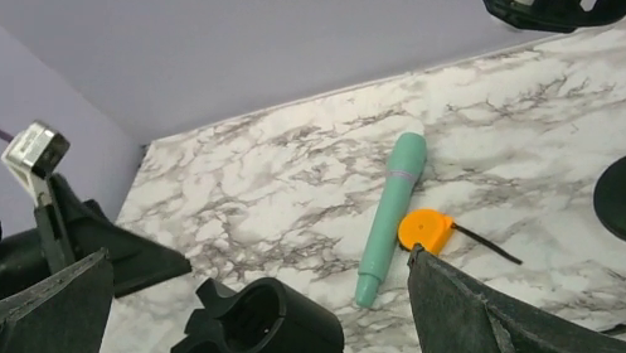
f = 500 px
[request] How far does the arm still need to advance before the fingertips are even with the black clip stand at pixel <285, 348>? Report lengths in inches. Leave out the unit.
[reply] 0.4
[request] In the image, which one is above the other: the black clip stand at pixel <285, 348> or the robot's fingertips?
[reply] the robot's fingertips
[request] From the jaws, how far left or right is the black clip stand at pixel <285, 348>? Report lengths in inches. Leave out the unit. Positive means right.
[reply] 0.3
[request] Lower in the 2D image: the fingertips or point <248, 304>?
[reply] point <248, 304>
